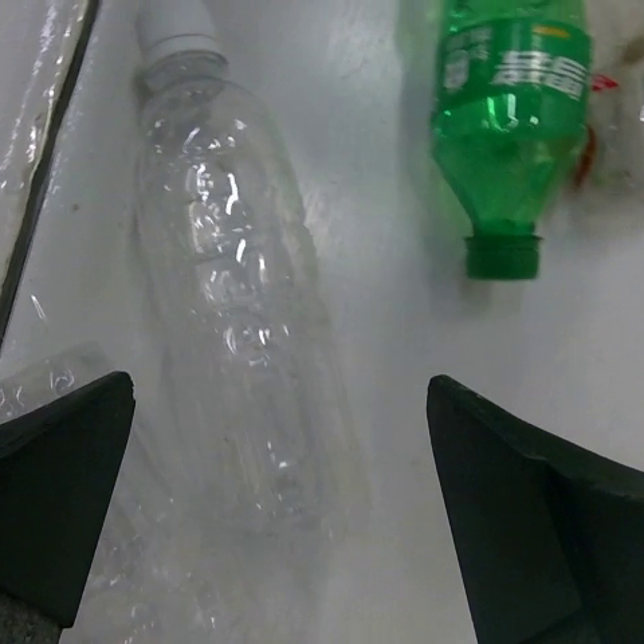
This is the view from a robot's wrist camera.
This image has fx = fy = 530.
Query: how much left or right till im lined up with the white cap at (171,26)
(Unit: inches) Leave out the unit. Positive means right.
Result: -1.7
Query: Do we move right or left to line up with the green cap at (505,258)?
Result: right
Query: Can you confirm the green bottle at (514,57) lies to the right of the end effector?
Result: Yep.
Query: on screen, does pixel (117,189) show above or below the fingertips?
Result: Above.
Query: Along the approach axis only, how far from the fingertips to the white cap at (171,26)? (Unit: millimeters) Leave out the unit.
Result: 127
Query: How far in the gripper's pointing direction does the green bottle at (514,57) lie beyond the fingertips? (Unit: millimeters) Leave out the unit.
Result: 117
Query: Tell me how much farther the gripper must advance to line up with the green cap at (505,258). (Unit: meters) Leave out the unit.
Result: 0.079
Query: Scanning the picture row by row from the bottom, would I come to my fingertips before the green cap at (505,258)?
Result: Yep.
